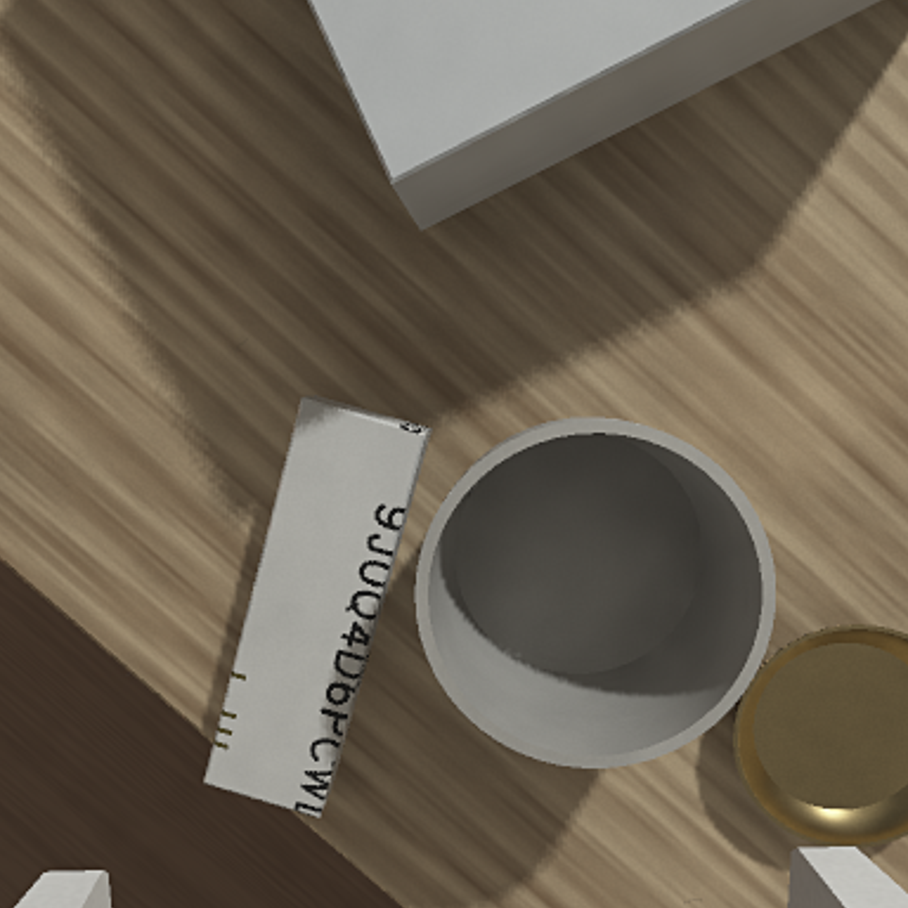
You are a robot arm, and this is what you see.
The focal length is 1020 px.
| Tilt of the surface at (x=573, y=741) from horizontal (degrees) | 89 |
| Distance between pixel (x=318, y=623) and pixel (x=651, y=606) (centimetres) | 9 |
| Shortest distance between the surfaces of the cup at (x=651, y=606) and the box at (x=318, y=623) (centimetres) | 1 |
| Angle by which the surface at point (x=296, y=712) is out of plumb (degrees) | 90 |
